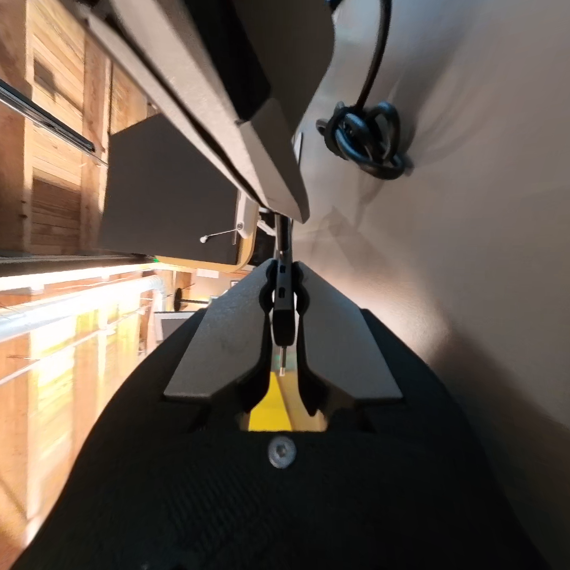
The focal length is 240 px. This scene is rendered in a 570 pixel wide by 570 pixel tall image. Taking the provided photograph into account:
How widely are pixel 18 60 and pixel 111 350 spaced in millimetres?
4496

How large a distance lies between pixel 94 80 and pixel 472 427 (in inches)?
210.02

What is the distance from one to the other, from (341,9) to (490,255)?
36.0 cm

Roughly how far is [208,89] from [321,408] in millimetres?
97

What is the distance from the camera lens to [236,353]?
76 millimetres

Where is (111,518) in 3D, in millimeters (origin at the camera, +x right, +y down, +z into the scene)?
(-30, 40, 41)

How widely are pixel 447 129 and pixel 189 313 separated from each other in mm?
888

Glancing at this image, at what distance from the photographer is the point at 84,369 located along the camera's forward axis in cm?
387.4

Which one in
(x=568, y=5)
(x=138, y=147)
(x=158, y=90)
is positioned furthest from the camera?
(x=138, y=147)

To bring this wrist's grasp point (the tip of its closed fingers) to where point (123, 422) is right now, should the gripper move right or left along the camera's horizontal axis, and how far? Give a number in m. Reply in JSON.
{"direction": "left", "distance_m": 0.039}

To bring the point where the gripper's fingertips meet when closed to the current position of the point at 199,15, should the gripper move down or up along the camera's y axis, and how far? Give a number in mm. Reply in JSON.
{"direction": "up", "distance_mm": 40}

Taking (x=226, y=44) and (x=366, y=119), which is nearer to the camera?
(x=226, y=44)

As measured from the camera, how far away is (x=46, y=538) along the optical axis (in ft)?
0.14

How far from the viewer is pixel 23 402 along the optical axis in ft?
8.62

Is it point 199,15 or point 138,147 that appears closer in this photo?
point 199,15

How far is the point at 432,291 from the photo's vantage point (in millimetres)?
92

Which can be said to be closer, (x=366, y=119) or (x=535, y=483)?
(x=535, y=483)

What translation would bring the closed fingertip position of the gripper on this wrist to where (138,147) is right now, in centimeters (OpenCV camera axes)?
(-31.9, -28.5, 37.0)

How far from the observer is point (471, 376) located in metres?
0.07

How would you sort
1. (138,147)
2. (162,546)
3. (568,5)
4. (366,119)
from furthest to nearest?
(138,147), (366,119), (568,5), (162,546)

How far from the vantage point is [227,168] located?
0.357 feet

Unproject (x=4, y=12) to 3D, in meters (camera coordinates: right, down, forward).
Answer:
(-2.649, -2.576, 2.259)

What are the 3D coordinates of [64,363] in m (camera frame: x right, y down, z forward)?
(-3.369, 1.199, 3.650)

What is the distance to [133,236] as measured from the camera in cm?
52.7

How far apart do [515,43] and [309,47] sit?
6.2cm

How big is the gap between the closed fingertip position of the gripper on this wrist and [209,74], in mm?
102

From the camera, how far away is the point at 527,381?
0.06 metres
